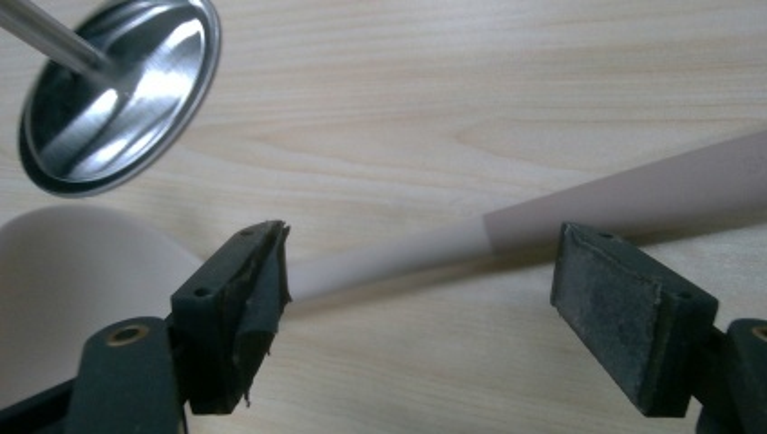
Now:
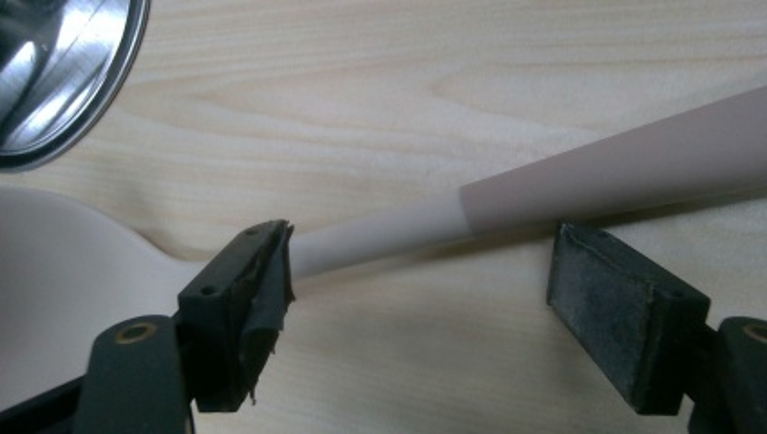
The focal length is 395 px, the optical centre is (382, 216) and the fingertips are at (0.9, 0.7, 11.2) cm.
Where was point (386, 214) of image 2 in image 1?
[418, 232]
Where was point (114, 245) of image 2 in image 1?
[168, 260]
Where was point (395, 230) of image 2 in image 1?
[426, 245]
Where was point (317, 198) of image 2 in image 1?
[354, 223]
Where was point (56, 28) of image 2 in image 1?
[138, 78]
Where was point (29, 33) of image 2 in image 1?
[112, 82]
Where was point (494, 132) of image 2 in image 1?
[508, 172]
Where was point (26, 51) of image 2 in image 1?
[108, 96]
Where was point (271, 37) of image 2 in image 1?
[320, 93]
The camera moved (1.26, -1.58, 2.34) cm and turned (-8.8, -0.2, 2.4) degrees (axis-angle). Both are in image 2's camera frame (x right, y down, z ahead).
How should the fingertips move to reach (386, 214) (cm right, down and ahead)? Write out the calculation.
Same point in image 1: (418, 232)
Lens distortion: small
With the camera's turn undone = (418, 232) rotated by (8.8, 0.2, -2.4) degrees = (419, 170)
Shift in y = 170 - 214 = -44 px
Pixels from centre = 170 - 216 = -46 px
Depth = (focal length * move down - pixels from centre * move ahead) / shift = (395 * (-1.58) - (-46) * 2.34) / (-44) = (-624.1 - (-107.64)) / (-44) = -516.46 / (-44) = 11.7 cm
Right of the camera = (x - centre x) * depth / focal length = (386 - 382) * 11.7 / 395 = 0.1 cm
Down from the camera = (y - centre y) * depth / focal length = (214 - 216) * 11.7 / 395 = -0.1 cm
From the fingertips = (right, down, depth) - fingertips = (0.1, -0.1, 11.7) - (0.9, 0.7, 11.2) = (-0.8, -0.8, 0.5) cm
Is that point where the fingertips would close? maybe
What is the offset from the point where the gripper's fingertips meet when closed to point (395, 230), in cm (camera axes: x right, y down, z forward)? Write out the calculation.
Same point in image 1: (426, 245)
Lens distortion: small
With the camera's turn undone = (426, 245) rotated by (8.8, 0.2, -2.4) degrees = (427, 182)
Shift in y = 182 - 230 = -48 px
Pixels from centre = 182 - 216 = -34 px
Depth = (focal length * move down - pixels from centre * move ahead) / shift = (395 * (-1.58) - (-34) * 2.34) / (-48) = (-624.1 - (-79.56)) / (-48) = -544.54 / (-48) = 11.3 cm
Right of the camera = (x - centre x) * depth / focal length = (395 - 382) * 11.3 / 395 = 0.4 cm
Down from the camera = (y - centre y) * depth / focal length = (230 - 216) * 11.3 / 395 = 0.4 cm
From the fingertips = (right, down, depth) - fingertips = (0.4, 0.4, 11.3) - (0.9, 0.7, 11.2) = (-0.5, -0.3, 0.1) cm
Is that point where the fingertips would close? yes
